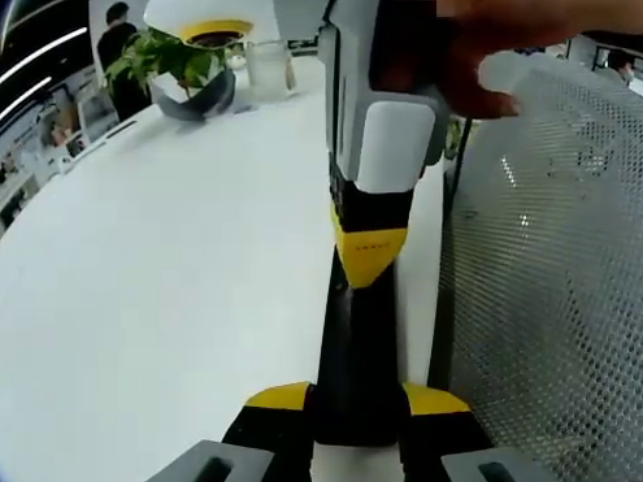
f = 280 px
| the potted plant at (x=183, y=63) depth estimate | 44.2 cm |
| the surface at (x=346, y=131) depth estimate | 7.1 cm |
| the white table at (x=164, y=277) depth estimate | 19.4 cm |
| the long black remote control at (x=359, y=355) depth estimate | 12.3 cm |
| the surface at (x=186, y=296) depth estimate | 17.8 cm |
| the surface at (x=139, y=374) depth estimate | 13.5 cm |
